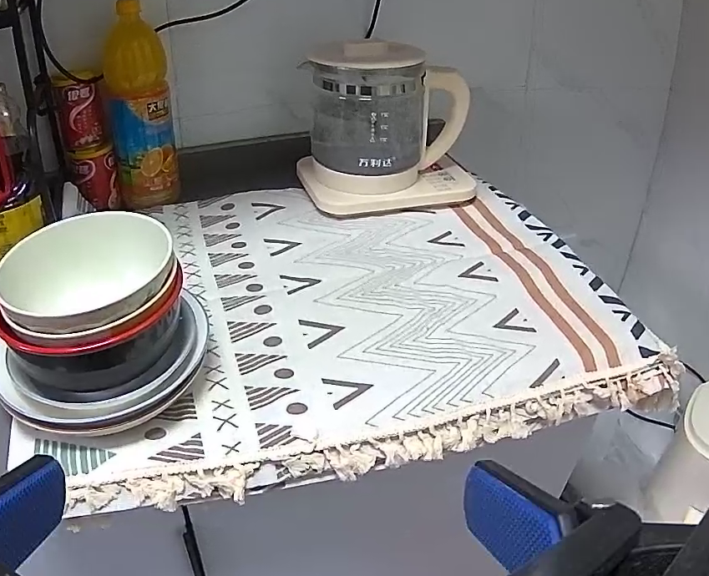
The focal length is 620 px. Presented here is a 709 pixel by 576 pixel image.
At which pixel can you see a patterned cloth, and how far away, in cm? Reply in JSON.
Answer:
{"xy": [412, 314], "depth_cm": 61.8}

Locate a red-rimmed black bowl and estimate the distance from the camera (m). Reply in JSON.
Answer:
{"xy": [93, 360], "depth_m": 0.414}

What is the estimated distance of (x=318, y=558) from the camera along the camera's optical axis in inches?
23.45

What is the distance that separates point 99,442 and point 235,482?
11.5cm

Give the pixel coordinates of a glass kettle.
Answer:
[370, 122]

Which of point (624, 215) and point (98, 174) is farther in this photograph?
point (624, 215)

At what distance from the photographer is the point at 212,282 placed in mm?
649

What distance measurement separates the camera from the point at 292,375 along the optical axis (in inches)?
21.39

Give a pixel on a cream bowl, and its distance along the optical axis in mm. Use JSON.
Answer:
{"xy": [83, 272], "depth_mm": 499}

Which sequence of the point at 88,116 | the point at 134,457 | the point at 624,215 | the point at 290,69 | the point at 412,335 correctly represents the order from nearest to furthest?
the point at 134,457, the point at 412,335, the point at 88,116, the point at 290,69, the point at 624,215

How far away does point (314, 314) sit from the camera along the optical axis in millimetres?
611

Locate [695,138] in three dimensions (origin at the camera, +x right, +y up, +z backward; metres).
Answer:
(0.685, 0.296, -1.079)

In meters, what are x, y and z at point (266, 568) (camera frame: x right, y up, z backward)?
(-0.082, -0.283, -0.578)

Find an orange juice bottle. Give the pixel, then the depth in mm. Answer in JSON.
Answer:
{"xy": [139, 109], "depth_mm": 702}

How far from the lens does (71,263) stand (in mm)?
493

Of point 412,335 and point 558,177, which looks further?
point 558,177

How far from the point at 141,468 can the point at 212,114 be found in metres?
0.548

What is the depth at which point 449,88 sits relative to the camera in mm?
768

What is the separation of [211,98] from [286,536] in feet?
1.914

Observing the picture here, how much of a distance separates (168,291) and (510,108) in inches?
29.91

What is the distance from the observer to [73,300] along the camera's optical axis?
1.607ft

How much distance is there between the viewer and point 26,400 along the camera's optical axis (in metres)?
0.436
